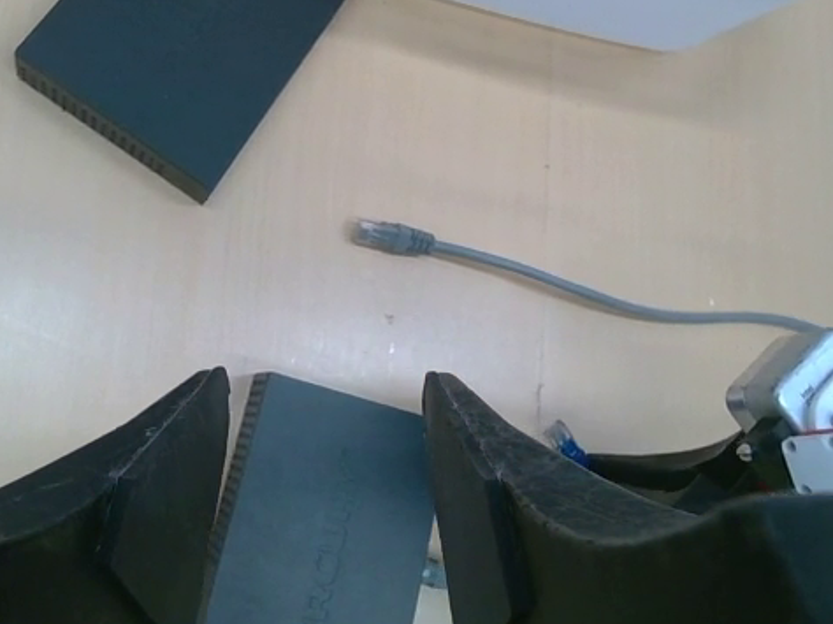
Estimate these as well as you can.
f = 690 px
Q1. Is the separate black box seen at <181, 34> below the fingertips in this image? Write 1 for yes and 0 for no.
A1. 0

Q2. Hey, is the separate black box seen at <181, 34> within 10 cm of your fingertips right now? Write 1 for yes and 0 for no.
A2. 0

